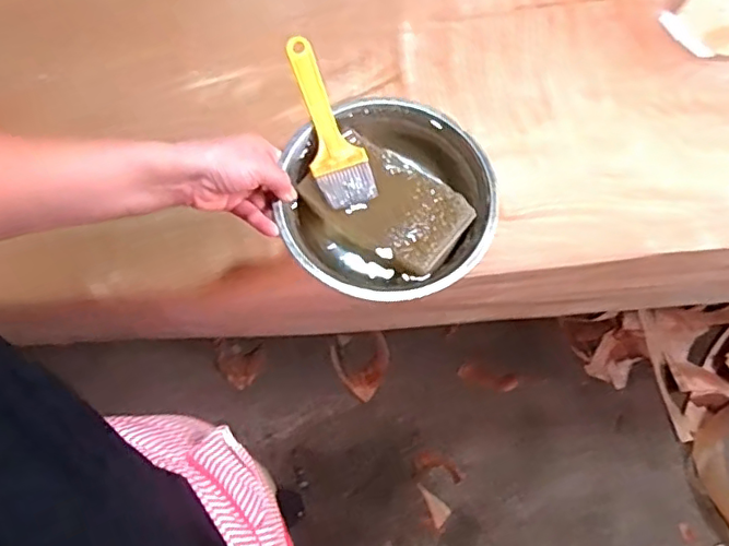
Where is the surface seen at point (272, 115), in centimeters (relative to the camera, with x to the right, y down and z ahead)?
(-10.9, -18.8, 74.7)

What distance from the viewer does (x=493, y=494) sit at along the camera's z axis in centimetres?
133.5

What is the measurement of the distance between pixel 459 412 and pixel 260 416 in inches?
17.24

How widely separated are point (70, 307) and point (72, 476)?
49.0 centimetres

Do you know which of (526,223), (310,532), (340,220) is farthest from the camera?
(310,532)

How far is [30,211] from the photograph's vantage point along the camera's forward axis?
42.5 cm

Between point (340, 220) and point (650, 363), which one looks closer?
point (340, 220)

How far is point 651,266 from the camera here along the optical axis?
2.489ft

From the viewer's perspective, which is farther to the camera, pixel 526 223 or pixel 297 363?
pixel 297 363

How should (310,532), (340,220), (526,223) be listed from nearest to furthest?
(340,220) < (526,223) < (310,532)

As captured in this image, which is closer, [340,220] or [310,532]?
[340,220]

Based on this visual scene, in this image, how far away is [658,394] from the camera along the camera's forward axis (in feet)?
4.571

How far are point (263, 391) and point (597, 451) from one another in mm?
740

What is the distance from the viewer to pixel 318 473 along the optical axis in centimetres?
133.6

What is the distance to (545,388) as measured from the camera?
1408 mm

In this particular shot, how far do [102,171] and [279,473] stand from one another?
1.031 m

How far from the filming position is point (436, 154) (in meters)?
0.586

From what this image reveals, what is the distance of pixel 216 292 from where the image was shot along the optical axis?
73.0 cm

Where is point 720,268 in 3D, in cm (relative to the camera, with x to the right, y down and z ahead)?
(44.4, -0.6, 78.3)

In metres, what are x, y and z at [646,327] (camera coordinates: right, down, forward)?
(0.640, 0.123, 1.424)

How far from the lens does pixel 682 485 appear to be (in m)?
1.342

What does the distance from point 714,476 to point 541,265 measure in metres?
0.940

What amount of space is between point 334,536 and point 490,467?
35.9 centimetres
